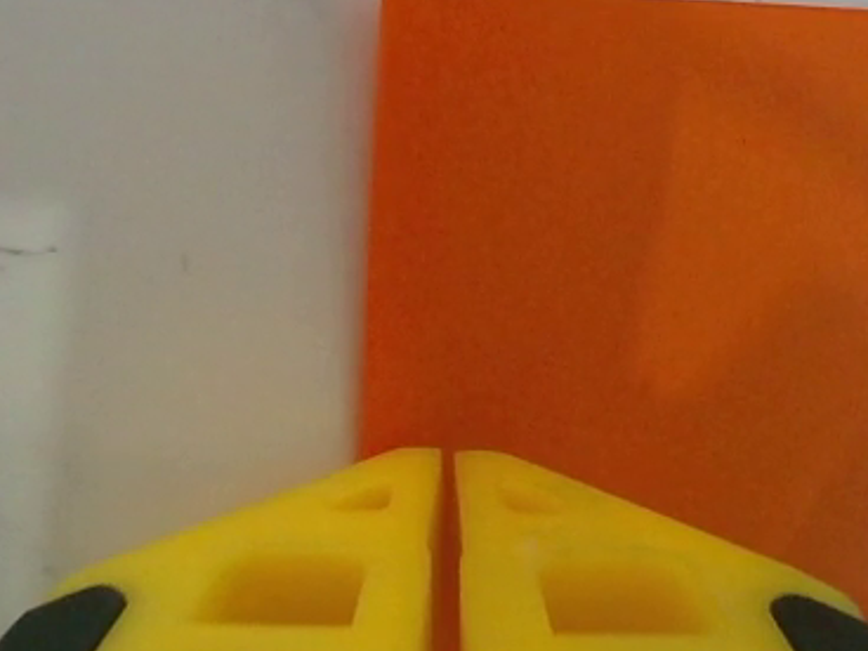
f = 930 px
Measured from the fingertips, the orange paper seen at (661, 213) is 3.9 cm away.
